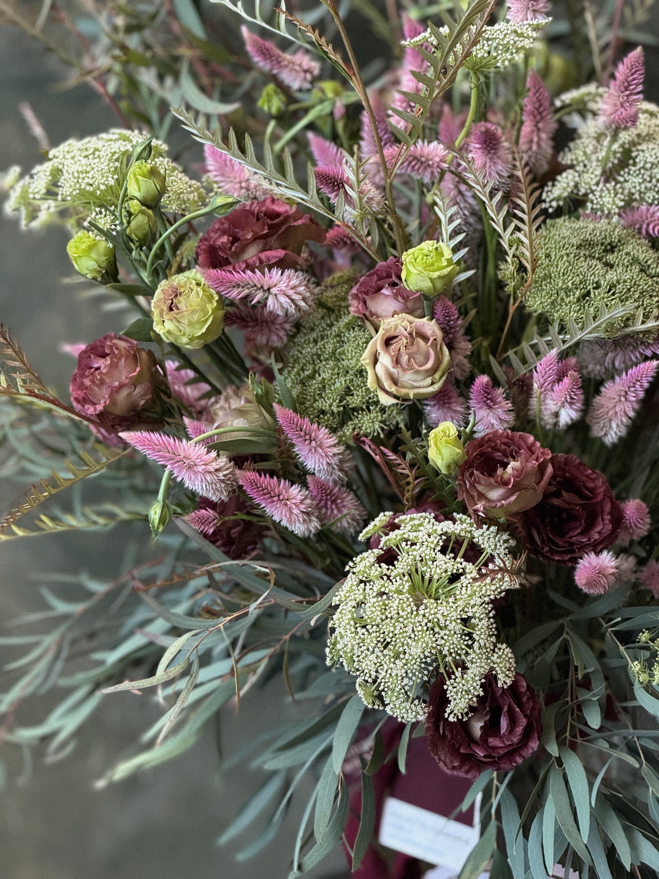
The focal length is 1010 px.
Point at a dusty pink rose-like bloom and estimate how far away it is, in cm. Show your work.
Location: (258, 236)
Edges: (196, 250), (321, 226)
Size in pixels = sqrt((321 - 196)^2 + (250 - 226)^2) = 127 px
Physical size: about 7.5 cm
Distance = focal length * physical size / size in pixels = 1010 * 7.5 / 127 = 59.6 cm
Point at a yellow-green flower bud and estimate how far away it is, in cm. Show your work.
Location: (187, 310)
Edges: (168, 278), (207, 343)
Size in pixels = sqrt((207 - 168)^2 + (343 - 278)^2) = 76 px
Physical size: about 4.3 cm
Distance = focal length * physical size / size in pixels = 1010 * 4.3 / 76 = 57.1 cm
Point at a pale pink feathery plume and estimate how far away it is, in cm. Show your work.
Location: (188, 462)
Edges: (124, 431), (236, 488)
Size in pixels = sqrt((236 - 124)^2 + (488 - 431)^2) = 126 px
Physical size: about 7.0 cm
Distance = focal length * physical size / size in pixels = 1010 * 7.0 / 126 = 56.1 cm
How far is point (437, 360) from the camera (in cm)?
55.9
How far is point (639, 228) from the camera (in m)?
0.637
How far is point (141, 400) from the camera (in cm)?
59.4
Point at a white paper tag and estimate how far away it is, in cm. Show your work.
Location: (428, 834)
Edges: (381, 820), (473, 847)
Size in pixels = sqrt((473 - 381)^2 + (847 - 820)^2) = 96 px
Physical size: about 6.7 cm
Distance = focal length * physical size / size in pixels = 1010 * 6.7 / 96 = 70.5 cm
